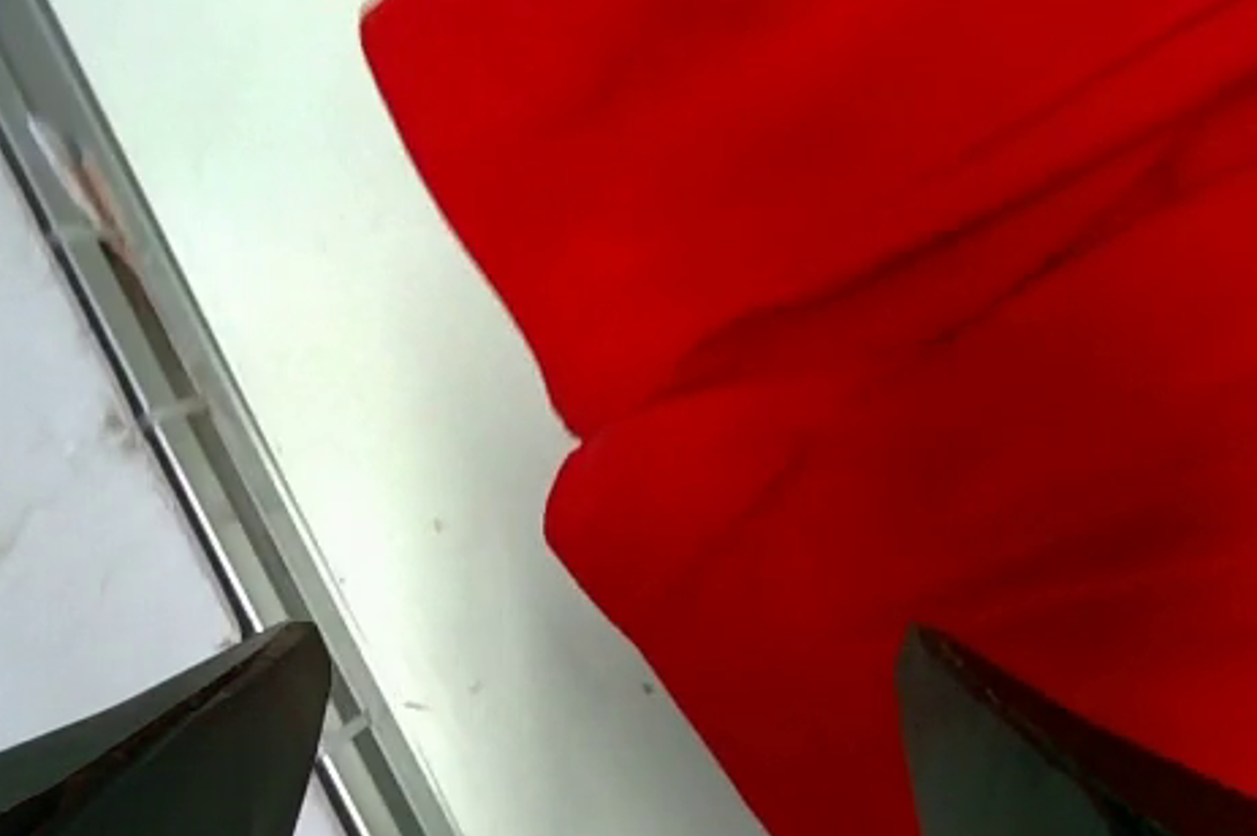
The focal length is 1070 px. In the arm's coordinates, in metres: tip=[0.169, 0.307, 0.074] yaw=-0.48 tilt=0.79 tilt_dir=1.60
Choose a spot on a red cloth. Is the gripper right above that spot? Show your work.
Red cloth: at (1000, 256)
Spot straight below the gripper: (743, 566)
Offset right in the image ≈ 0.039 m
Offset up in the image ≈ 0.055 m
Image right, in the arm's axes = (cos(yaw), sin(yaw)) = (cos(-0.48), sin(-0.48)) = (0.887, -0.462)
Image up, in the arm's axes = (-sin(yaw), cos(yaw)) = (0.462, 0.887)
Move = offset right · image right + offset up · image up = 0.039 · (0.887, -0.462) + 0.055 · (0.462, 0.887) = (0.060, 0.031) m
Target = tip + move = (0.169, 0.307) + (0.060, 0.031) = (0.229, 0.338) m
Distance to move = √(0.060² + 0.031²) = 0.068 m
Lined up (within 0.02 m)? 0.068 ≥ 0.02, so no
